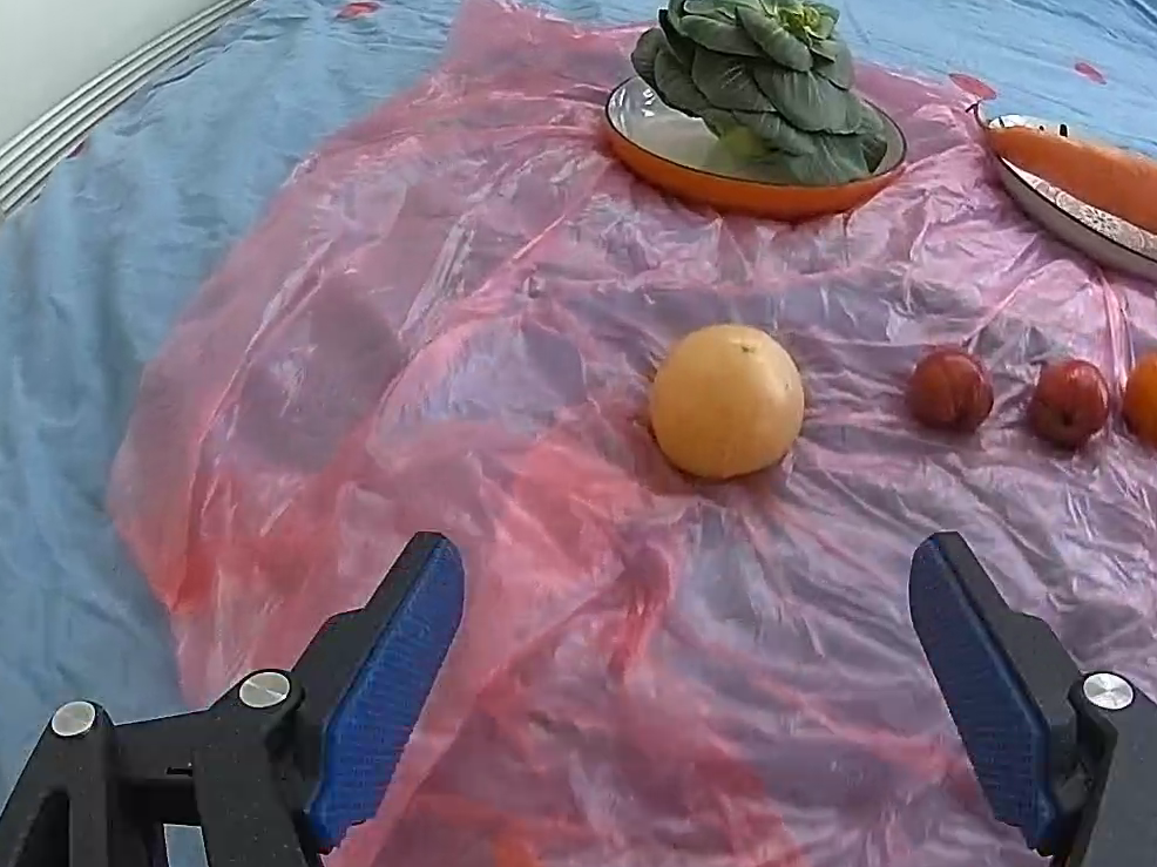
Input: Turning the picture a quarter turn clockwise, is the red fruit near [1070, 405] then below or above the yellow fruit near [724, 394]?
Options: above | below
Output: below
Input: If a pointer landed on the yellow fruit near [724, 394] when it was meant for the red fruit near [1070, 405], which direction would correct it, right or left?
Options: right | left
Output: right
